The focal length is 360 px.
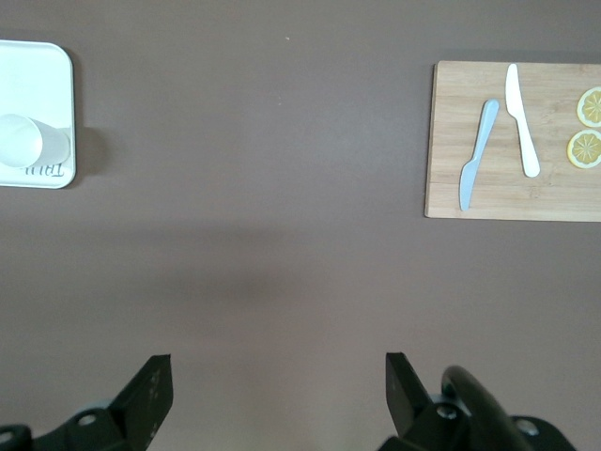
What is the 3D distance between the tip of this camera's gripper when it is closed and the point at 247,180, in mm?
449

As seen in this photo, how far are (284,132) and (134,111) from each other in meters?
0.239

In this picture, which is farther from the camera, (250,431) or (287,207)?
(250,431)

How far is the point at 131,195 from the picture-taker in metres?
0.589

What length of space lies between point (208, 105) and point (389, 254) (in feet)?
1.230

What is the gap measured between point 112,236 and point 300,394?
41.8 centimetres

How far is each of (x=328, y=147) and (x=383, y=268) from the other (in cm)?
21.8

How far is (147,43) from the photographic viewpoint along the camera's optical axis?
1.831 feet

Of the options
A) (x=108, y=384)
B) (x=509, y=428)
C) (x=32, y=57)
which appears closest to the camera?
(x=509, y=428)

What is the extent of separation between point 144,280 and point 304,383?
12.84 inches

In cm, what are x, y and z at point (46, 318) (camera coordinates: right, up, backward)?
(-43.8, -15.6, -61.5)

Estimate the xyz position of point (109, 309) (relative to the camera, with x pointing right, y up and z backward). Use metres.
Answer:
(-0.328, -0.140, -0.613)

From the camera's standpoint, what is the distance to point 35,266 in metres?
0.604

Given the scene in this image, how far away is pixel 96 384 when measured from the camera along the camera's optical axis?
0.631 meters

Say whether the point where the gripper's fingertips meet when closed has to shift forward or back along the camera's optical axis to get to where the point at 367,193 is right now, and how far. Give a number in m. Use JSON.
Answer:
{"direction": "forward", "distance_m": 0.423}

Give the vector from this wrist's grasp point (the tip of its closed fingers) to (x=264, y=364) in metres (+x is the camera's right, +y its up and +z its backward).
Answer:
(-0.055, -0.176, -0.461)

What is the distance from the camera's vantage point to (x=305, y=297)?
0.609 metres

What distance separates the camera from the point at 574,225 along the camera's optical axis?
23.30 inches

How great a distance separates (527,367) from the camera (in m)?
0.624

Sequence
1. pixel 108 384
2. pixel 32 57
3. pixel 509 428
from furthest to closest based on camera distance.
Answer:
1. pixel 108 384
2. pixel 32 57
3. pixel 509 428

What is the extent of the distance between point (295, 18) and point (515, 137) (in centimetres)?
38.9

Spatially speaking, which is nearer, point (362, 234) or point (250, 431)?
point (362, 234)

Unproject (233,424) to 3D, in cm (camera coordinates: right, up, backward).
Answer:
(-12.3, -34.9, -63.9)

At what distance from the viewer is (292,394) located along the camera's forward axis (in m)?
0.631

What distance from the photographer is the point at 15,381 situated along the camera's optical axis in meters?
0.630

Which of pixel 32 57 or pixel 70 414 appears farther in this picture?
pixel 70 414

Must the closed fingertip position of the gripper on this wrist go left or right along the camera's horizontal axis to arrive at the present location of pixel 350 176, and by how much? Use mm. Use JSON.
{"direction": "right", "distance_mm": 88}
